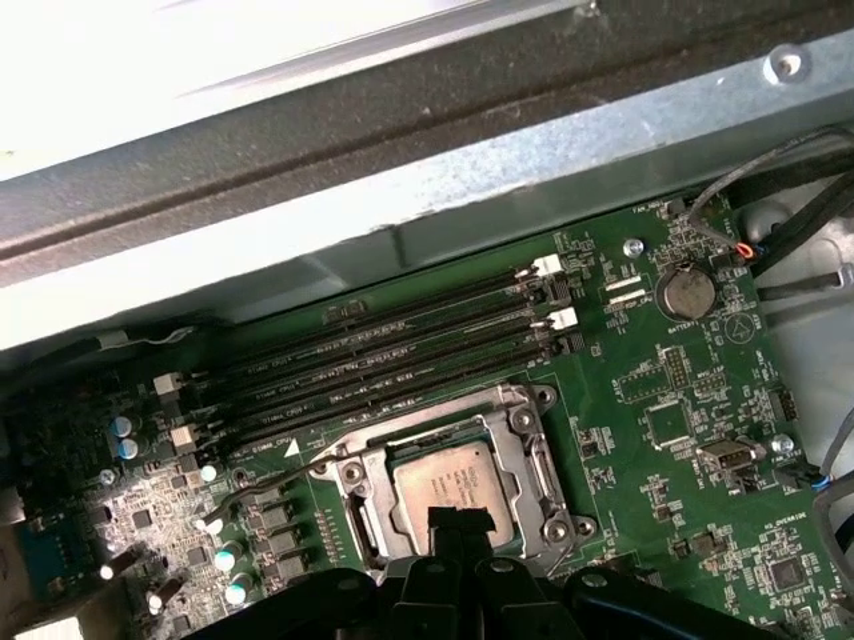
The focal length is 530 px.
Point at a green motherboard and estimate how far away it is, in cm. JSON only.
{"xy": [611, 332], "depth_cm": 21.2}
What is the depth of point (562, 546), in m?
0.207
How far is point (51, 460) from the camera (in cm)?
20.9
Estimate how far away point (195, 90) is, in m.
0.226
